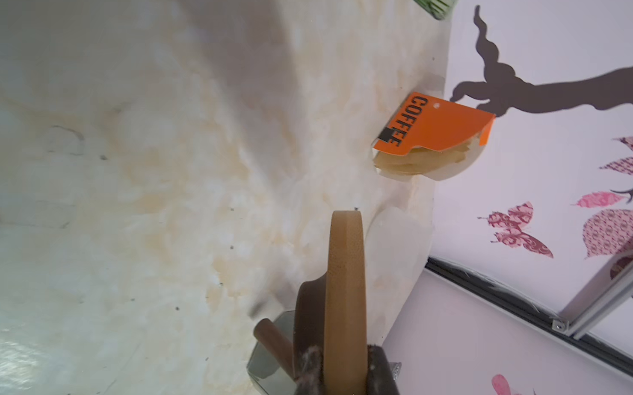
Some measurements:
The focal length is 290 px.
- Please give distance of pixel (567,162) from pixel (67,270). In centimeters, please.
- My estimate is 70.1 centimeters.
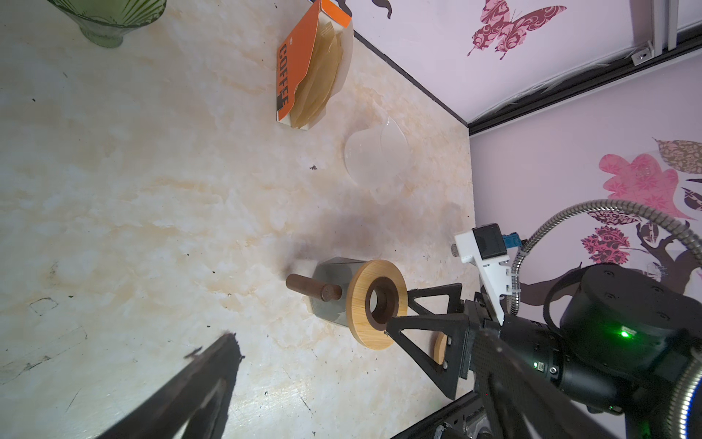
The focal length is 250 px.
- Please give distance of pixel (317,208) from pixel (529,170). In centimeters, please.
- My estimate is 66.8 centimeters.
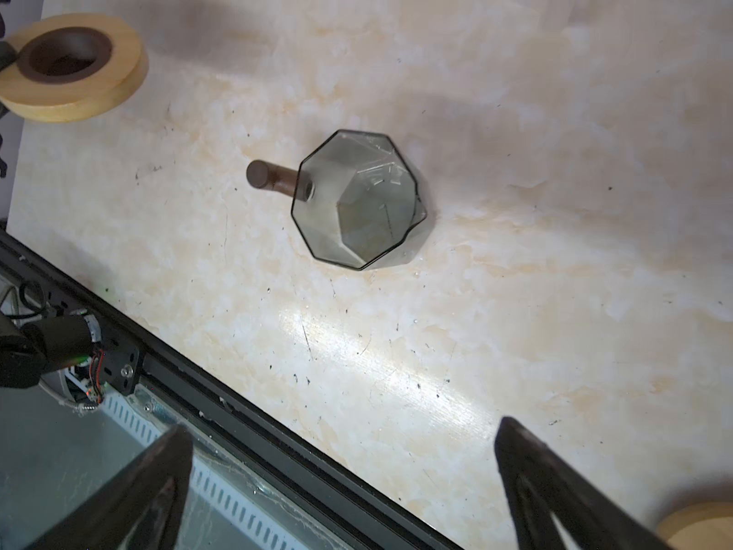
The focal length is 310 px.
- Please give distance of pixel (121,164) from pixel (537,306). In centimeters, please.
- My estimate is 49.2 centimeters.
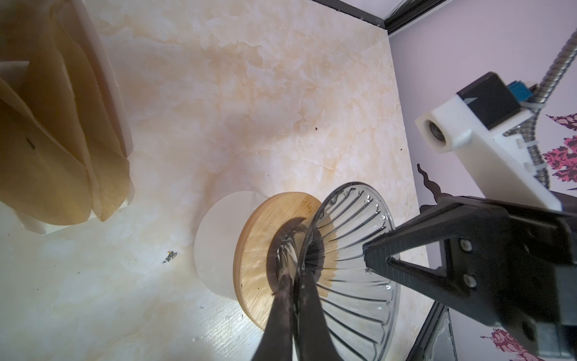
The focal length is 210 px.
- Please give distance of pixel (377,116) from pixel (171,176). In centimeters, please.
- My estimate is 42.0 centimeters.
